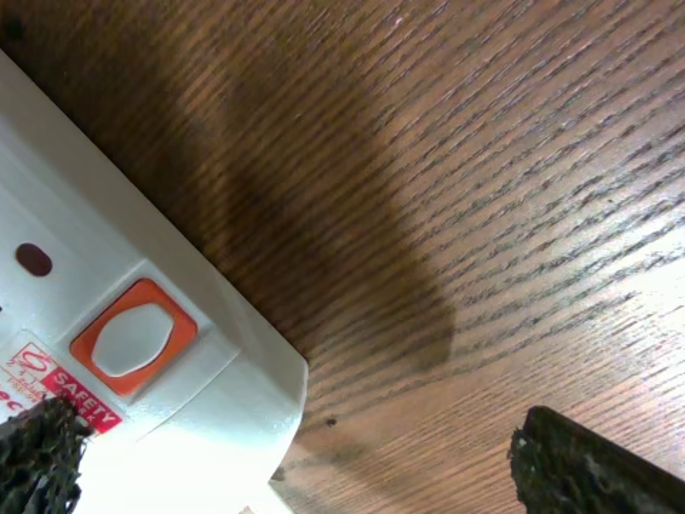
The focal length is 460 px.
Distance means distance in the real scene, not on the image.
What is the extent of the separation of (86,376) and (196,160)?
0.163 ft

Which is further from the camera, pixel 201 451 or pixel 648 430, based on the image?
pixel 648 430

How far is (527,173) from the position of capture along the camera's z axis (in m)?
0.099

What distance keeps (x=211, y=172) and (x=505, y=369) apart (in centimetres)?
8.6

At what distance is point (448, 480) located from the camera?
13.6 centimetres

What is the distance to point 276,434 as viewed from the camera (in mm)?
100

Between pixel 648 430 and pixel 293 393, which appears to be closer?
pixel 293 393

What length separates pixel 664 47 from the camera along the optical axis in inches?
3.51

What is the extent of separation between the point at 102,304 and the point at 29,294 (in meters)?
0.013

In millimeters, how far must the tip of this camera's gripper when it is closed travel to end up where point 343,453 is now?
44

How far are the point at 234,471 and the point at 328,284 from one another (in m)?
0.047

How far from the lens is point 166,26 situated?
8.6 centimetres

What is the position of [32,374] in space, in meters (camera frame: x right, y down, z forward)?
(-0.063, 0.024, 0.088)

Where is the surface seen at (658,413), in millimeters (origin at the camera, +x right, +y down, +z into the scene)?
(80, 40, 125)

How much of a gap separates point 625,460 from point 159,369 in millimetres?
81

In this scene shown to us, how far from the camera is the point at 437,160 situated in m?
0.098

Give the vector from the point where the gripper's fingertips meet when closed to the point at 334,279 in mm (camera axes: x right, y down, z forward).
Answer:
(6, -29, 15)

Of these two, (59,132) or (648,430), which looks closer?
(59,132)

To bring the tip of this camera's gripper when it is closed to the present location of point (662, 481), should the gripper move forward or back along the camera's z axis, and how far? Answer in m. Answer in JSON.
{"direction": "back", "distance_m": 0.028}

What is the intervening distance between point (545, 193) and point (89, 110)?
0.098 metres

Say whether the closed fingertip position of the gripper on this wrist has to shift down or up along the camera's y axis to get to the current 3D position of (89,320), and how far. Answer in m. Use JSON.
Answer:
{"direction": "up", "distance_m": 0.022}

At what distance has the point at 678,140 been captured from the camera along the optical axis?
0.314ft

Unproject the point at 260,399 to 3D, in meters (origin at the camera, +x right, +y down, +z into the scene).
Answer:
(-0.017, 0.030, 0.096)

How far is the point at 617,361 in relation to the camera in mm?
118

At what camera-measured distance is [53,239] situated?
79mm
